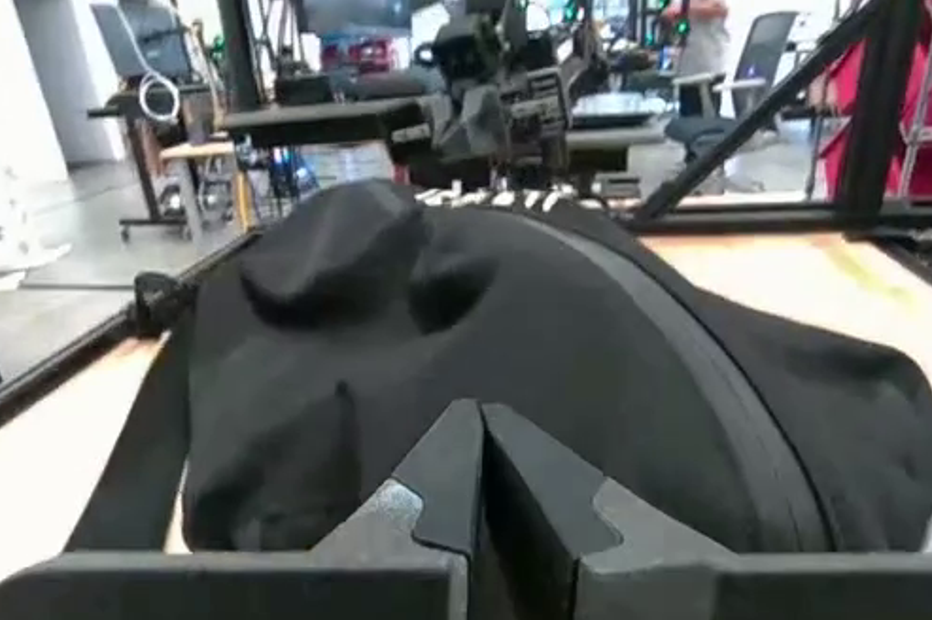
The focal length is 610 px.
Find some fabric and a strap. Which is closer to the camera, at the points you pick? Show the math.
Fabric: pixel (503, 309), depth: about 19.2 cm
Strap: pixel (129, 509), depth: about 35.2 cm
Comparison: 19.2 < 35.2
Closer to the camera: fabric
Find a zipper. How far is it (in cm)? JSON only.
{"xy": [781, 494], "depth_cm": 13.1}
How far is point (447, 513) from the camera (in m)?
0.07
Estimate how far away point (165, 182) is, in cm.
458.4
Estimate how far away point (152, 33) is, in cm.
396.3
